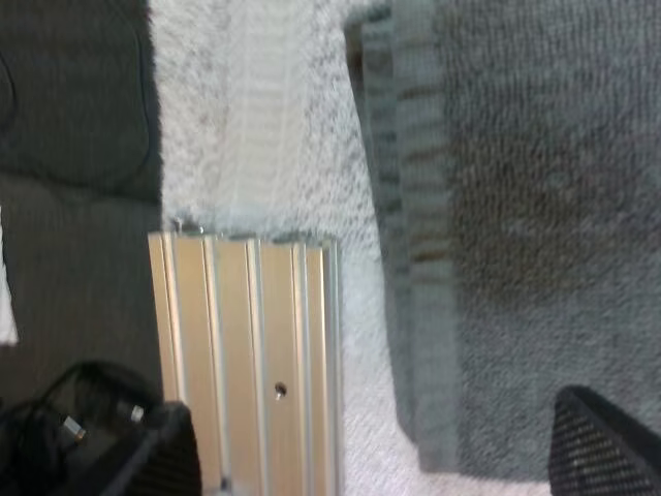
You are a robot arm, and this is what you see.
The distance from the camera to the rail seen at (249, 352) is 244 millimetres.
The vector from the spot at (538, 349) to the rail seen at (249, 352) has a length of 110 millimetres.
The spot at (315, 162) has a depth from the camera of 224 millimetres.
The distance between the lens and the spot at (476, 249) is 188 millimetres.
